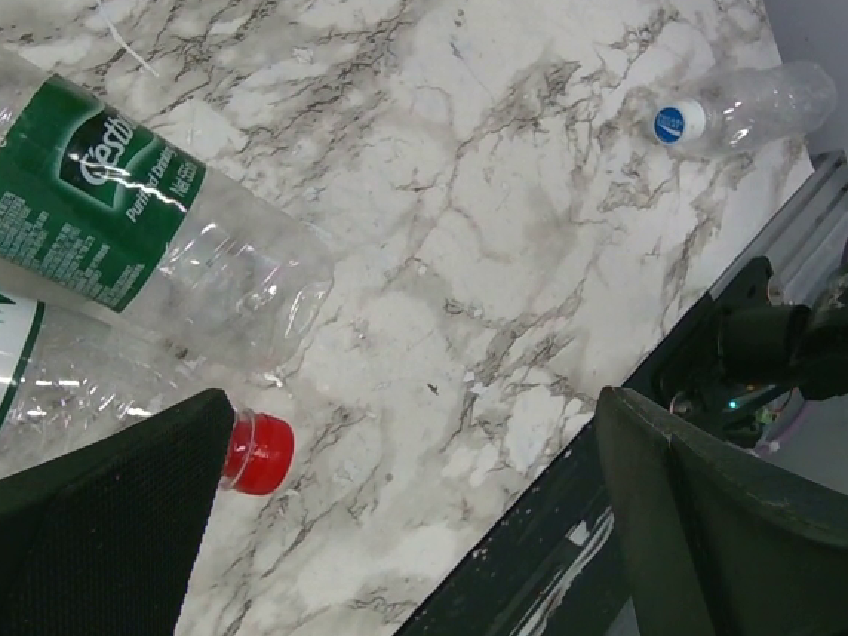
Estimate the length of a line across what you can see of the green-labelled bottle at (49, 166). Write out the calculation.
Actual size ≈ 6.0 cm
Endpoints: (6, 259), (84, 91)
Size in the image = √((84 − 6)² + (259 − 91)²) = 185 px
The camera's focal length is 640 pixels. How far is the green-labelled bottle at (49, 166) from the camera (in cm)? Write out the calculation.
Depth = focal length × actual size / size in the image = 640 × 6.0 / 185 = 20.8 cm
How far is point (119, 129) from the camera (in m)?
0.211
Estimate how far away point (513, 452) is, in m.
0.390
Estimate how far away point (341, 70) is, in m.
0.328
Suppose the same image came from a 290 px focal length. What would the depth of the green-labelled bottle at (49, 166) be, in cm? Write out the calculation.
Depth = focal length × actual size / size in the image = 290 × 6.0 / 185 = 9.4 cm
